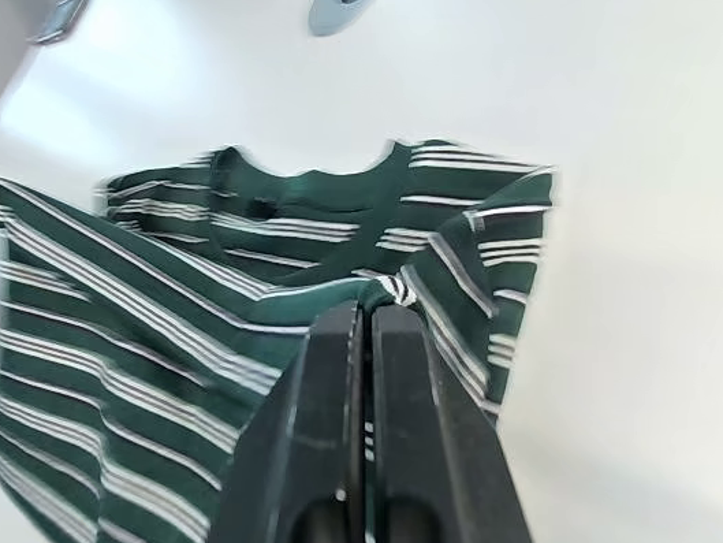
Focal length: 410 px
Question: For the surface at (x=141, y=227) and the surface at (x=477, y=155), how much farther from the camera is the first? Use inches. A rough figure will do. Tell me briefly.
Answer: Something like 4 inches.

Question: How much distance separates the camera from the T-shirt at (x=145, y=367)? Use inches. A rough figure will do. Tell me briefly.
Answer: Estimated at 8 inches.

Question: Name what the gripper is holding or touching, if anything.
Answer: A green and white striped garment

Question: In terms of distance to the camera, which is greater: the surface at (x=265, y=194) or the surface at (x=472, y=149)? Tell me briefly.
Answer: The surface at (x=265, y=194) is the more distant one.

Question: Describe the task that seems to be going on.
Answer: The gripper seems to be handling a piece of clothing on a white surface, perhaps to fold it or spread it out.

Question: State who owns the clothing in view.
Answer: I can't tell from the photo who owns the clothing.

